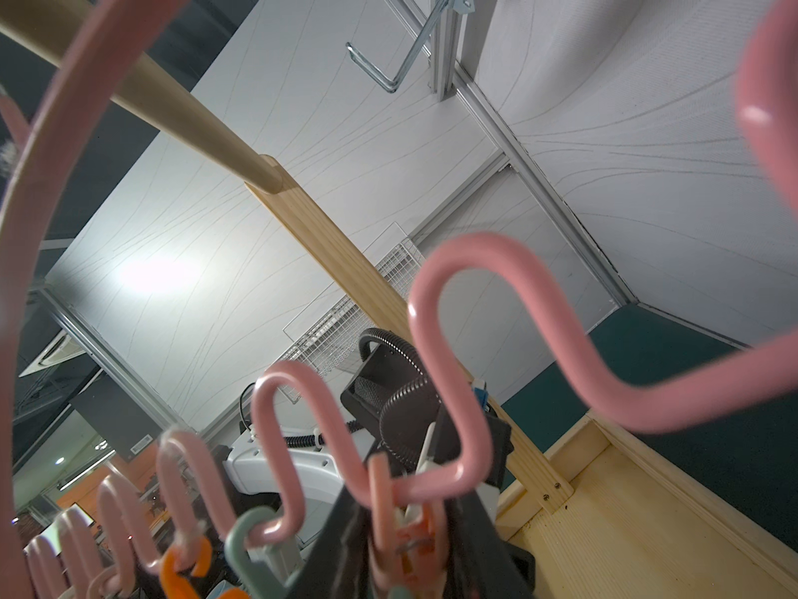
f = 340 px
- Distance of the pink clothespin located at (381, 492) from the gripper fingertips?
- approximately 2.9cm
